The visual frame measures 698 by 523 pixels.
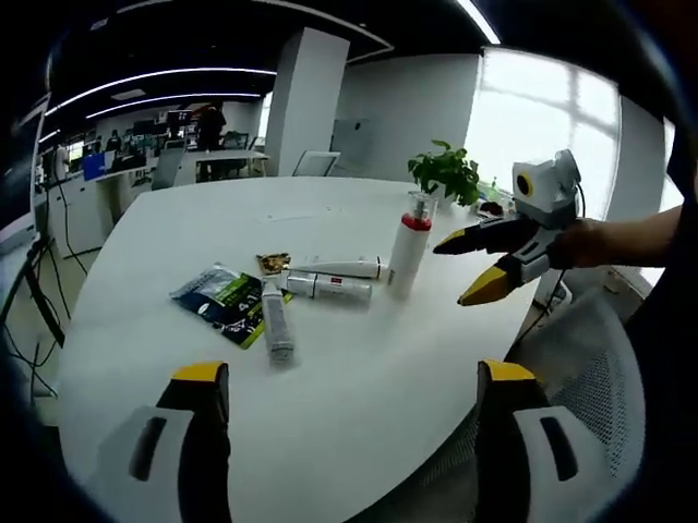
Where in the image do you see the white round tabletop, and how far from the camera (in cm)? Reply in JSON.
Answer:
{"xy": [360, 381], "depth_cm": 22.6}

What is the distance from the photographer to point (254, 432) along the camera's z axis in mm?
151

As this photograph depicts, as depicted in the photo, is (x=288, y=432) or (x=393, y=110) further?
(x=393, y=110)

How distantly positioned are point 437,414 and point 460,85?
3.12 meters

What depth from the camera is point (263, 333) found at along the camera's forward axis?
257 millimetres

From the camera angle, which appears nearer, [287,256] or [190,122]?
[287,256]

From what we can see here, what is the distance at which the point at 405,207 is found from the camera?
92.6 cm

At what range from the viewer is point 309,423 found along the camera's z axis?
173mm

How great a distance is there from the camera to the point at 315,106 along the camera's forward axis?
2.52 m

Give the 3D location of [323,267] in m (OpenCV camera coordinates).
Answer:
(-0.053, 0.011, 0.395)

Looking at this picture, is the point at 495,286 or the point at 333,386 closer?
the point at 495,286

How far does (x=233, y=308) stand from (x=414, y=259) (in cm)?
26.9

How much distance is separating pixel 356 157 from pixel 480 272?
11.066 ft

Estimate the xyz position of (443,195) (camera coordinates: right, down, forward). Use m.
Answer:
(0.427, -0.315, 1.021)

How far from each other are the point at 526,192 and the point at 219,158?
2.53 metres

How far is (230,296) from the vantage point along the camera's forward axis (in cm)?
29.6

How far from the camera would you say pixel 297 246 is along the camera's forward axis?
46.7 cm

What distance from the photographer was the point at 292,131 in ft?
8.31
